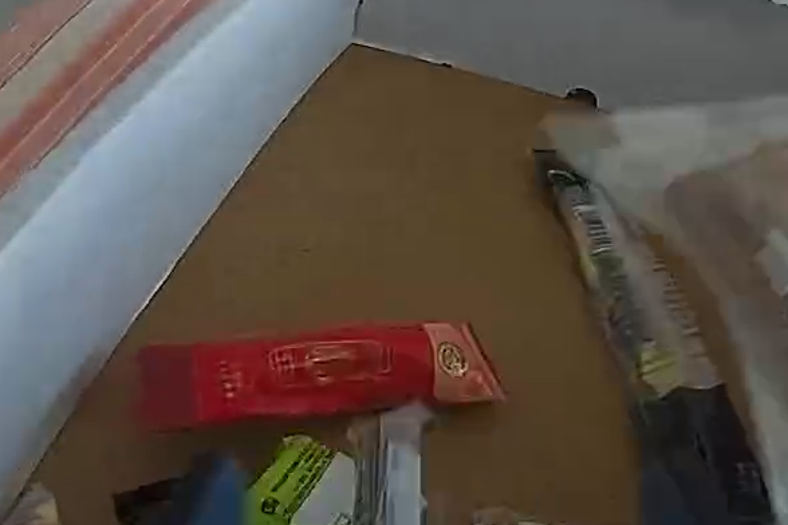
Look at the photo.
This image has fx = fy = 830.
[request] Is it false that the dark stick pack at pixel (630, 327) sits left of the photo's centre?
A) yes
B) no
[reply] A
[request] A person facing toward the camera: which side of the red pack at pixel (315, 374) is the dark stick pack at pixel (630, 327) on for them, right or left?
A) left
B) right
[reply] A
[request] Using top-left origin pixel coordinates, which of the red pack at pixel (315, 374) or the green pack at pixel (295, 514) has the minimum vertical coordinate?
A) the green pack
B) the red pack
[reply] B
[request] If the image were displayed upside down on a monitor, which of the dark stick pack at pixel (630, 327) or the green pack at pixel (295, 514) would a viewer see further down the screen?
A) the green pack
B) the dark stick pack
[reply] B
